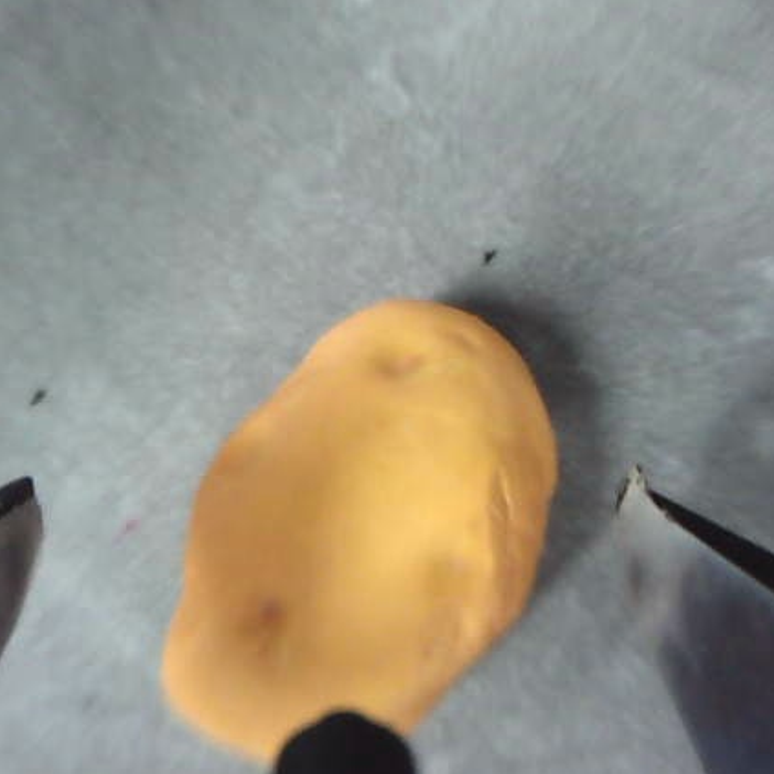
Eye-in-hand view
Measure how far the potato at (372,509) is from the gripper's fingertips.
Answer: 0.9 centimeters
